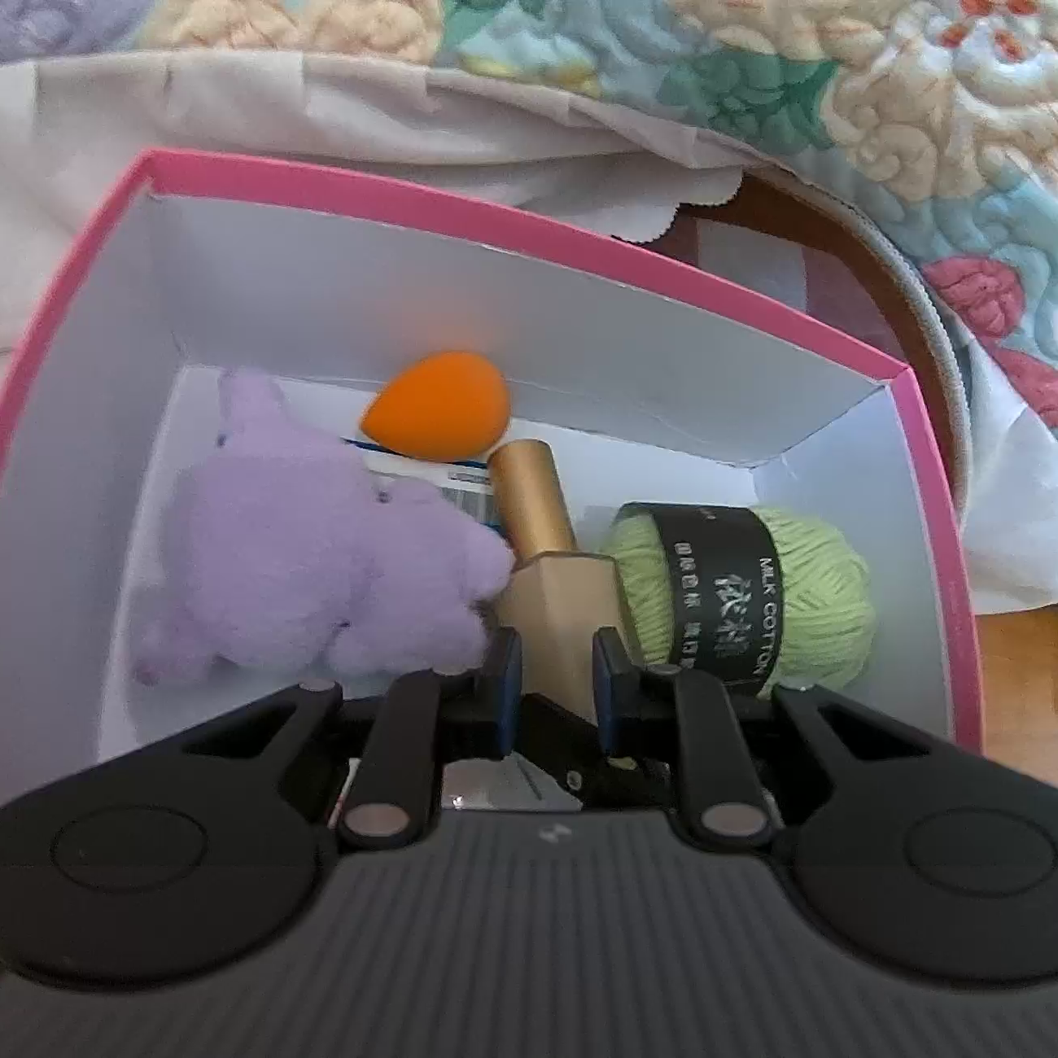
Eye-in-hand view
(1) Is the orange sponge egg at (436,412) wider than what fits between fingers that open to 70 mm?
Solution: No
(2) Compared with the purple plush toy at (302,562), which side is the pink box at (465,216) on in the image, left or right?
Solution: Right
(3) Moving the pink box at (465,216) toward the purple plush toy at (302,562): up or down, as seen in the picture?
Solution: Down
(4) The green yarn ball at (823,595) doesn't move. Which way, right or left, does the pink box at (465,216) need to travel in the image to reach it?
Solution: Right
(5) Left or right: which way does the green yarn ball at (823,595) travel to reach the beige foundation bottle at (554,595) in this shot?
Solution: Left
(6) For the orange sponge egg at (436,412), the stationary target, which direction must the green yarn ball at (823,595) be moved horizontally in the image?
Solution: Left
